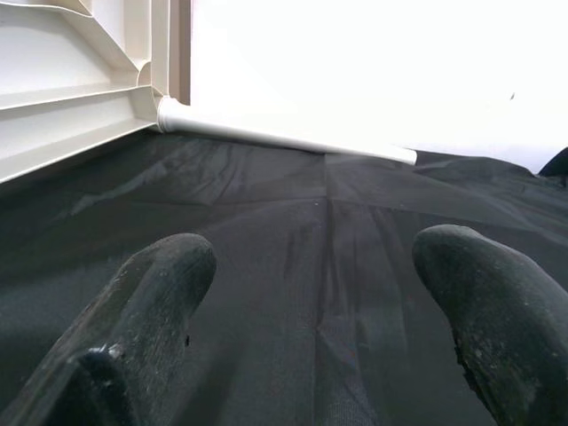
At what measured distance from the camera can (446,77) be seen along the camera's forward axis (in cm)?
53.9

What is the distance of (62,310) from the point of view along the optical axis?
172mm

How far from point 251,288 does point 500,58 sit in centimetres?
53.1

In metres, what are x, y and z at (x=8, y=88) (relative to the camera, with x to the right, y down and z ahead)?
(-0.211, -0.092, 0.274)

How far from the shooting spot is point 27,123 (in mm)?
296

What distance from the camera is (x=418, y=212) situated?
1.157ft

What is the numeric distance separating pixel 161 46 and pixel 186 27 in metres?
0.125

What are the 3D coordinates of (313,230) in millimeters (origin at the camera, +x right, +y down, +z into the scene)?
(23, 17, 290)

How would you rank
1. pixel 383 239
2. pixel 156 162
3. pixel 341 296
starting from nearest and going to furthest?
pixel 341 296
pixel 383 239
pixel 156 162

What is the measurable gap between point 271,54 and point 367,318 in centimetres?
47.4

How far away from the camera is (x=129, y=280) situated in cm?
7.0

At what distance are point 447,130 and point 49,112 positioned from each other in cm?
52.8

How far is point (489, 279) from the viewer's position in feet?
0.232

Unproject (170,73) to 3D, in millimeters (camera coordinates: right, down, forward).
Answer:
(-180, -215, 566)

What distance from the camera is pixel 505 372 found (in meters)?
0.065

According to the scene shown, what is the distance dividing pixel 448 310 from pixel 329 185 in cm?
32.2

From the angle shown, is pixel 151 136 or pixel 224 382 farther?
pixel 151 136

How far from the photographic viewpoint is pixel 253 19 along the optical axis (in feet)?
1.795

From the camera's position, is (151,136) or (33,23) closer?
(33,23)

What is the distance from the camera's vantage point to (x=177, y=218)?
0.939ft

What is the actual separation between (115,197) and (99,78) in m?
0.151

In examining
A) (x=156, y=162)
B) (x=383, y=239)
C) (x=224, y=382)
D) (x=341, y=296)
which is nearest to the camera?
(x=224, y=382)

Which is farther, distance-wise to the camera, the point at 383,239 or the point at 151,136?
the point at 151,136
